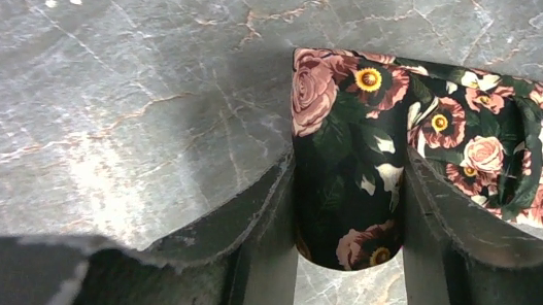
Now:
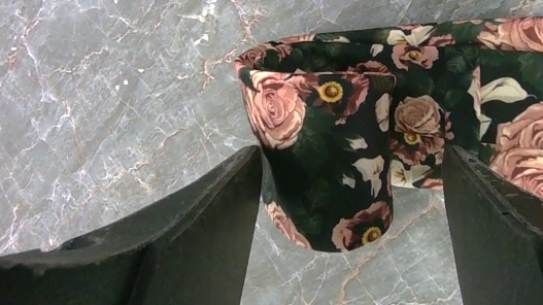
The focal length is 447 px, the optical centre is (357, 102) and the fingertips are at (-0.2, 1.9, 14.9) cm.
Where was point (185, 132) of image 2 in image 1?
[195, 99]
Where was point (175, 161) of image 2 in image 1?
[164, 138]
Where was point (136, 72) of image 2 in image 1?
out of view
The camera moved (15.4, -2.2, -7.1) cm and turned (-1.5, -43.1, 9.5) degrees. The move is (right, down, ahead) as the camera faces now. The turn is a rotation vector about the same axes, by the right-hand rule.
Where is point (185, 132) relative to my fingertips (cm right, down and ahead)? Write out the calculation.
Match in image 1: (195, 99)
Lens distortion: small
With the camera's turn undone = (195, 99) rotated by (1.5, 43.1, -9.5) degrees = (547, 84)
Parallax in x = 547 - 185 = 362 px
Pixels from centre = 547 - 357 = 190 px
Depth = (focal length * move right - pixels from centre * move ahead) / parallax = (447 * 15.4 - 190 * (-7.1)) / 362 = (6883.8 - (-1349)) / 362 = 8232.8 / 362 = 22.7 cm
Right of the camera = (x - centre x) * depth / focal length = (185 - 357) * 22.7 / 447 = -8.7 cm
Down from the camera = (y - centre y) * depth / focal length = (132 - 102) * 22.7 / 447 = 1.5 cm
From the fingertips = (right, down, depth) - fingertips = (-8.7, 1.5, 22.7) - (-0.2, 1.9, 14.9) = (-8.5, -0.4, 7.8) cm
Is that point where the fingertips would close? no
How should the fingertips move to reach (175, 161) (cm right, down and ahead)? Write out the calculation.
Match in image 1: (164, 138)
Lens distortion: small
With the camera's turn undone = (164, 138) rotated by (1.5, 43.1, -9.5) degrees = (524, 127)
Parallax in x = 524 - 175 = 349 px
Pixels from centre = 524 - 357 = 167 px
Depth = (focal length * move right - pixels from centre * move ahead) / parallax = (447 * 15.4 - 167 * (-7.1)) / 349 = (6883.8 - (-1185.7)) / 349 = 8069.5 / 349 = 23.1 cm
Right of the camera = (x - centre x) * depth / focal length = (175 - 357) * 23.1 / 447 = -9.4 cm
Down from the camera = (y - centre y) * depth / focal length = (161 - 102) * 23.1 / 447 = 3.0 cm
From the fingertips = (right, down, depth) - fingertips = (-9.4, 3.0, 23.1) - (-0.2, 1.9, 14.9) = (-9.2, 1.1, 8.2) cm
Is that point where the fingertips would close? no
